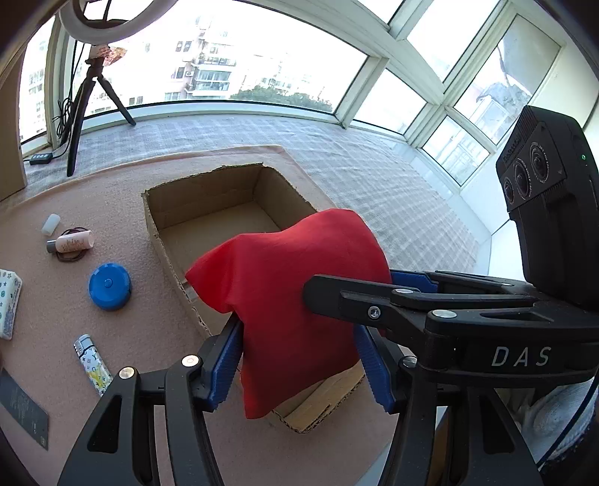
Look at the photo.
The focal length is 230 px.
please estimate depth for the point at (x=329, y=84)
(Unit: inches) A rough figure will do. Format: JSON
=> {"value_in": 24}
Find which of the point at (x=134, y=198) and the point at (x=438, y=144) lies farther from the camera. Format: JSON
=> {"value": "point at (x=438, y=144)"}
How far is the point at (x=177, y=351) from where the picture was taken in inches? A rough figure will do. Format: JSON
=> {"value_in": 7}
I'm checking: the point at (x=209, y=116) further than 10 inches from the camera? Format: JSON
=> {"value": true}
